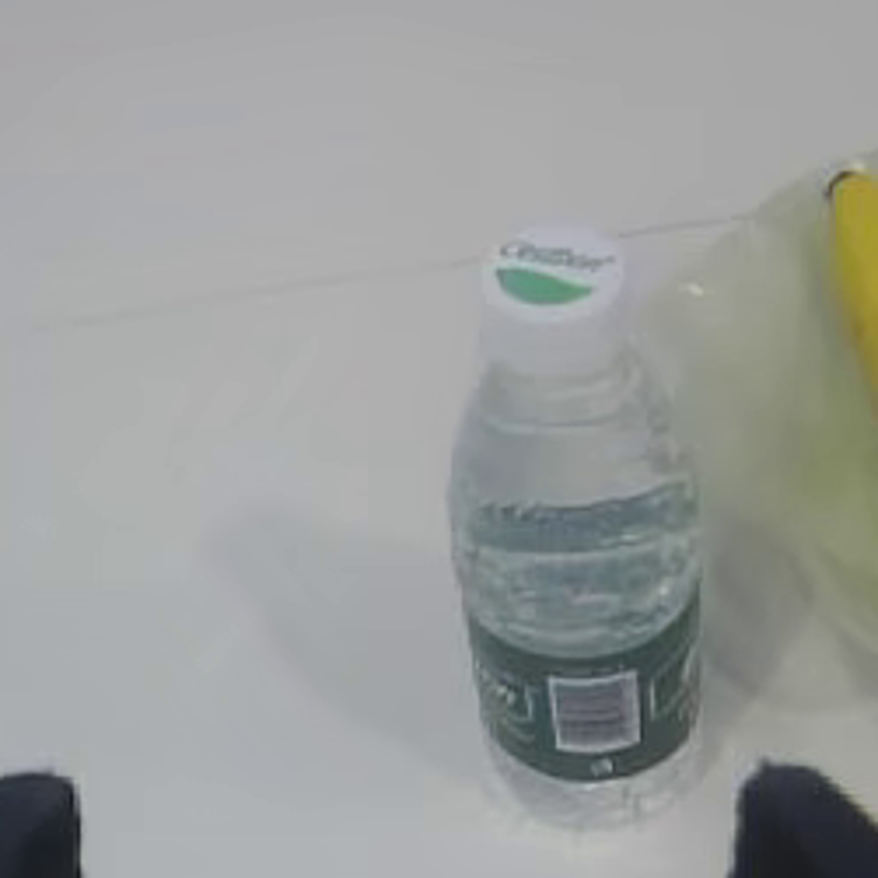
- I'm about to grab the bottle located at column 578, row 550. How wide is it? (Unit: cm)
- 5.6 cm
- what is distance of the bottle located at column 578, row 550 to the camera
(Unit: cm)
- 38.0 cm
